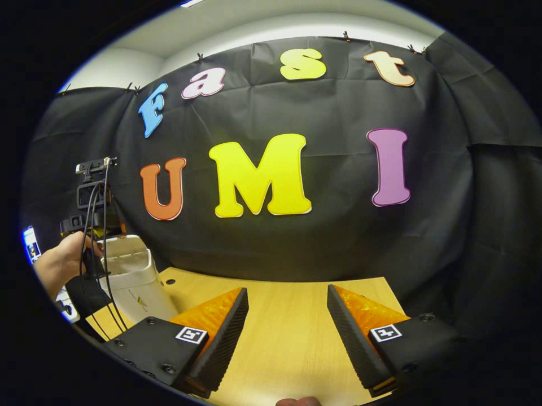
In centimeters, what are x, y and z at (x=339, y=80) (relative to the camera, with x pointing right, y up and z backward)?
(25.7, 57.4, -52.6)

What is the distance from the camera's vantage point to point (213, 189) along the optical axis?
67.8 cm

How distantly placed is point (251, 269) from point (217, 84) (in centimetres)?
97.6

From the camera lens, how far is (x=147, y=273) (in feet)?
1.25

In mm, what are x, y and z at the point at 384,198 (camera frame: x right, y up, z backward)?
(390, 20, -532)

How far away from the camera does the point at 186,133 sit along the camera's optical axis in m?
0.69

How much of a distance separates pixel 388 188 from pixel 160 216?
39.01 inches

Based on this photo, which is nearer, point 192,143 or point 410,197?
point 410,197

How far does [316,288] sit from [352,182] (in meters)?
0.50

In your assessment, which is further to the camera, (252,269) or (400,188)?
(252,269)

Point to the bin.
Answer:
(136, 282)

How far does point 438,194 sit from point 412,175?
16.4cm

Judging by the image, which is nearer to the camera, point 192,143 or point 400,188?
point 400,188

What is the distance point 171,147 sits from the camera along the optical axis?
28.08 inches

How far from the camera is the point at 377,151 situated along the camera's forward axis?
51.2cm

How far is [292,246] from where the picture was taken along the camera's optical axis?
0.65 meters

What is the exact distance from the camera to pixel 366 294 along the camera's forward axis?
20.86 inches

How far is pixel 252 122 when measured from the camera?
0.63 metres
